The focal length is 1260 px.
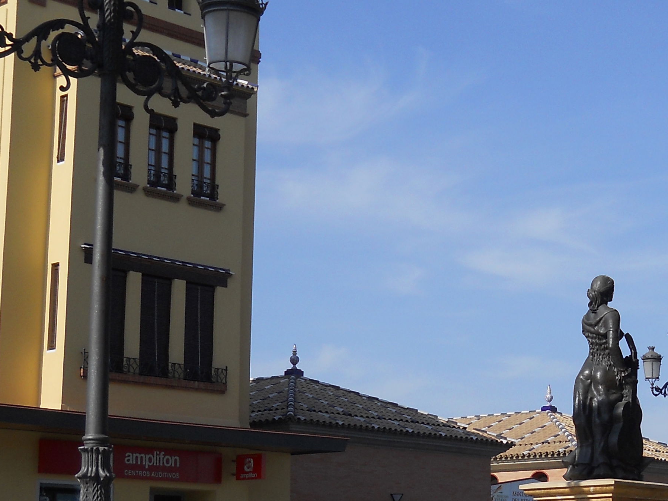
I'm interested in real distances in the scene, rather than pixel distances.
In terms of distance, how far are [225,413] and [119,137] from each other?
251 inches

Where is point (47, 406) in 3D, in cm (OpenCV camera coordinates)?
(-564, 309, 2509)

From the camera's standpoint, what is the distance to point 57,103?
2668cm

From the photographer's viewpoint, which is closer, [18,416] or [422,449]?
[18,416]

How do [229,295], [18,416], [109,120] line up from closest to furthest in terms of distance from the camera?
[109,120], [18,416], [229,295]

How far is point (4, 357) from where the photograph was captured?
988 inches

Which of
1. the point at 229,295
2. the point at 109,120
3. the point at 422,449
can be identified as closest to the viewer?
the point at 109,120

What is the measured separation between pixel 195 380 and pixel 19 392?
3.82 metres

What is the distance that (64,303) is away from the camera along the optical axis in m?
25.3

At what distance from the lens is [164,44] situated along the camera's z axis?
1118 inches

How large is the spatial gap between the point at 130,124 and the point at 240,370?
5865 millimetres

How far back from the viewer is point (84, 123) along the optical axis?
26.3 metres

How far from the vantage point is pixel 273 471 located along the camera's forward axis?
2846 cm

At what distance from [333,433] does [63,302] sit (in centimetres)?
976

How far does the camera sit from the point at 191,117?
93.5ft

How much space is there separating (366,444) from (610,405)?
68.9ft

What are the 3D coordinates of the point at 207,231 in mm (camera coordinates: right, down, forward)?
(-2763, -403, 28090)

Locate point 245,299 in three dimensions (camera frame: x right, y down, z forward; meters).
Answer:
(-1.98, 1.12, 28.57)

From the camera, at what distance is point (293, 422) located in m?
31.8

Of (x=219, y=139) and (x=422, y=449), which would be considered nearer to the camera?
(x=219, y=139)

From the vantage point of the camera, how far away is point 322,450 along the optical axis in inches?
1108

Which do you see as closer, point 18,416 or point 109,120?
point 109,120

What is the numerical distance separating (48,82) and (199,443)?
819 cm
